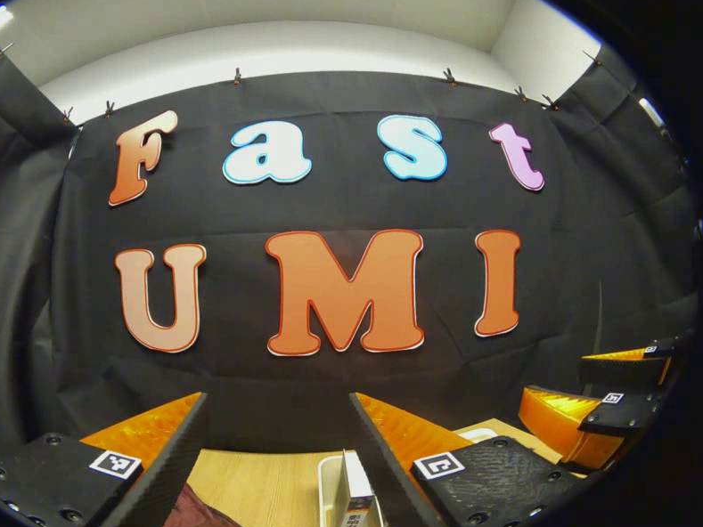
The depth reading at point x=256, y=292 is 62.9 centimetres.
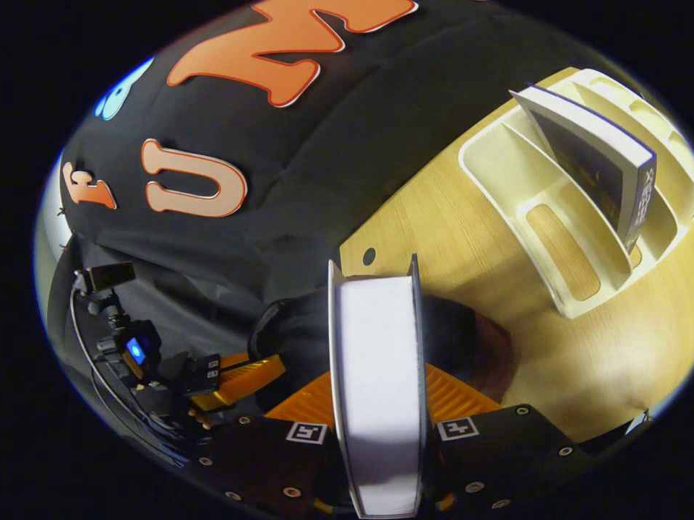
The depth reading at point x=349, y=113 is 35.6 centimetres.
